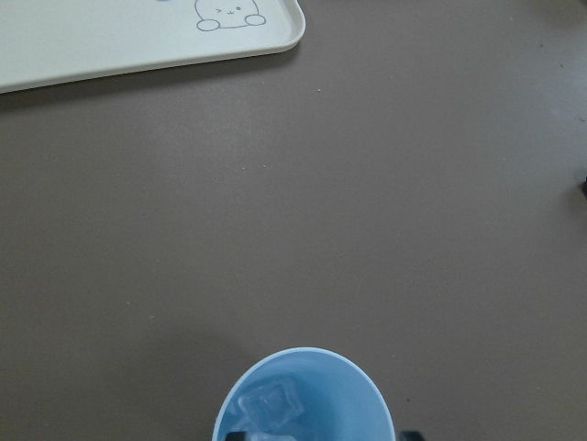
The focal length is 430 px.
Question: What's the 3D distance the spot at pixel (465, 255) to the spot at pixel (364, 28) (cm)? Tell me briefly.
Answer: Around 22.4cm.

Question: How far back from the spot at pixel (364, 28) is the spot at pixel (553, 32) along the optical axis (cm)? Tell me briefly.
Answer: The spot at pixel (553, 32) is farther by 7.6cm.

Question: Which one's further back, the spot at pixel (273, 269) or the spot at pixel (465, 255)? Tell me briefly.
Answer: The spot at pixel (465, 255) is further away.

Question: Compute the depth of the spot at pixel (243, 96) in camera coordinates. Give it in cm. Tell me briefly.
Answer: It's about 32.8cm away.

Question: Distance from the spot at pixel (273, 269) to the spot at pixel (553, 32) (cm)? Tell me briefly.
Answer: Around 42.8cm.

Question: From this vantage point, how far off is the spot at pixel (142, 299) (cm)? Tell me briefly.
Answer: The camera is 25.4cm from the spot at pixel (142, 299).

